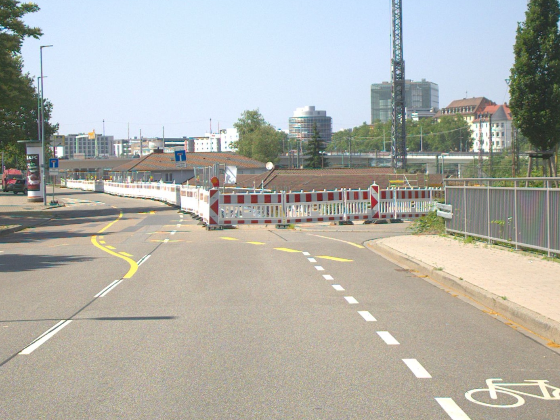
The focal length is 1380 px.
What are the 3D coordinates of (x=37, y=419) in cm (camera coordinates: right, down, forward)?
(-155, 134, 886)

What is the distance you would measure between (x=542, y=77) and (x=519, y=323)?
17.7 meters

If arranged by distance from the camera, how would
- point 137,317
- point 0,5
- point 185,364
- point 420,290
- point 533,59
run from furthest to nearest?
point 0,5, point 533,59, point 420,290, point 137,317, point 185,364

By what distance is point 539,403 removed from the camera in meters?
9.53

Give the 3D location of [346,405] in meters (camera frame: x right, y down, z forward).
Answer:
(0.45, 1.32, 9.44)

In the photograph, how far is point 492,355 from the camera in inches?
471

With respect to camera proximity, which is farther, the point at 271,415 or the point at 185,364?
the point at 185,364

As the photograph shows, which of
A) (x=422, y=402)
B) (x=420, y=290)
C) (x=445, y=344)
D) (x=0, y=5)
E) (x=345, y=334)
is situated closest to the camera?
(x=422, y=402)

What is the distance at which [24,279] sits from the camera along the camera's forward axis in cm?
2175

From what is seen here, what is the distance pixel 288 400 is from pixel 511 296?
7392 millimetres

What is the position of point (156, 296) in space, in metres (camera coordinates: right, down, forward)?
(-1.62, 1.13, 18.11)

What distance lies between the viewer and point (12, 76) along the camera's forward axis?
67.0m

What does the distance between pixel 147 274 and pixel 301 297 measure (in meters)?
4.93

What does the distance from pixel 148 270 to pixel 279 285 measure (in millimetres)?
4141

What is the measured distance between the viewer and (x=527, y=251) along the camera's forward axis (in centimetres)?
2471

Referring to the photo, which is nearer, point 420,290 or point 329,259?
point 420,290

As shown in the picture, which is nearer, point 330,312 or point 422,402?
point 422,402

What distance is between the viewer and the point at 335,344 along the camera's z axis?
12875 millimetres

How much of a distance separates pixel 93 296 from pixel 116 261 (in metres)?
7.08

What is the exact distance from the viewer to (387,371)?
11.0 m

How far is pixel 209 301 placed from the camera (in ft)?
56.7

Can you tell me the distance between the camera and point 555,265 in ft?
68.5

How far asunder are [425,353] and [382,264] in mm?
11914
